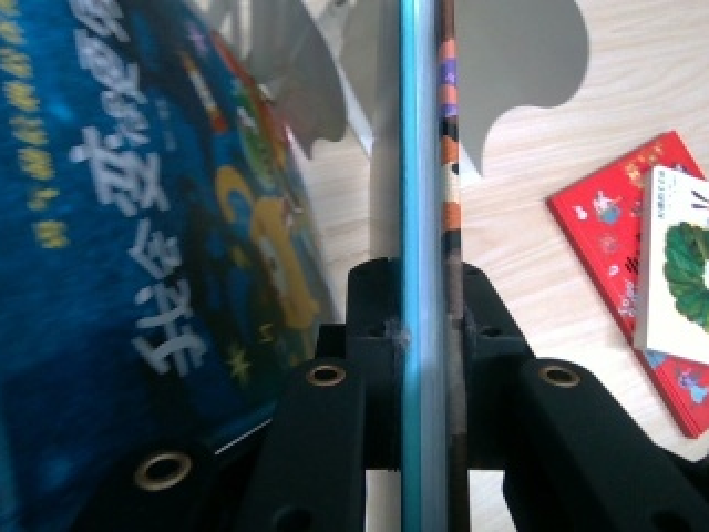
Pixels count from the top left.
Looking at point (262, 216) and point (550, 98), the one further back is point (550, 98).
The distance from the camera to point (681, 353) is 15.9 inches.
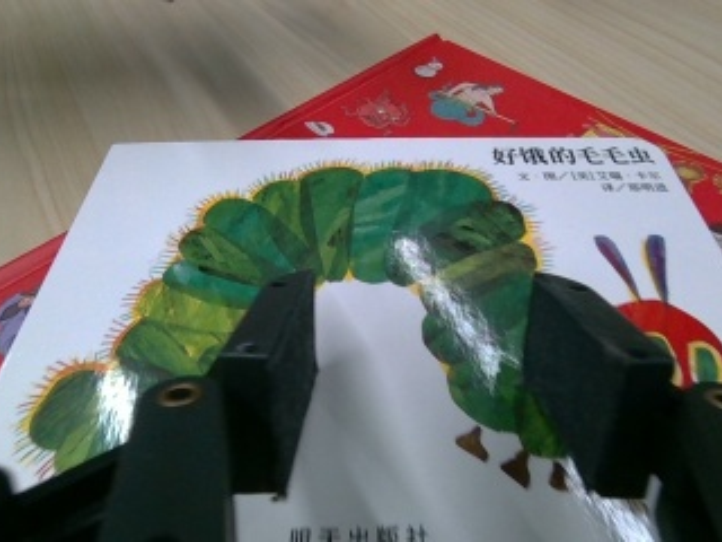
Looking at point (289, 73) and point (68, 425), the one further back is point (289, 73).
The distance from the camera to point (456, 197) is 5.6 inches.
